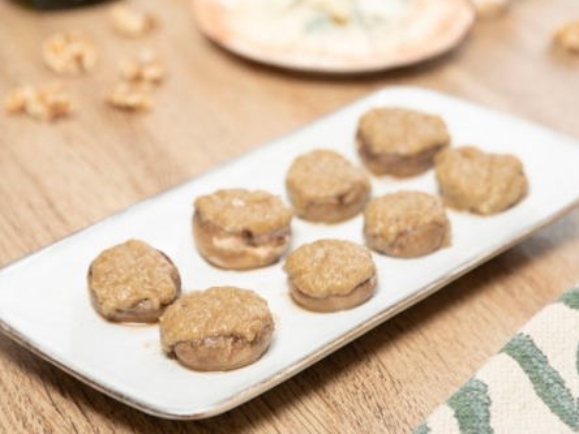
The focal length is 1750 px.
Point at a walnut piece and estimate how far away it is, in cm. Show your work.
Pixel: (41, 102)
Opposite edges: (4, 102), (72, 101)
Size in the image = sqrt((72 - 4)^2 + (102 - 101)^2) = 68 px
True size: about 3.3 cm
Depth = focal length * true size / size in the image = 1750 * 3.3 / 68 = 84.9 cm
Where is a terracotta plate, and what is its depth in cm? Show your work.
Pixel: (415, 43)
Opposite edges: (196, 17), (472, 22)
Size in the image = sqrt((472 - 196)^2 + (22 - 17)^2) = 276 px
True size: about 14.6 cm
Depth = focal length * true size / size in the image = 1750 * 14.6 / 276 = 92.6 cm
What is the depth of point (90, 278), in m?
0.707
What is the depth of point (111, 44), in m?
0.934
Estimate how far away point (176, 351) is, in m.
0.679
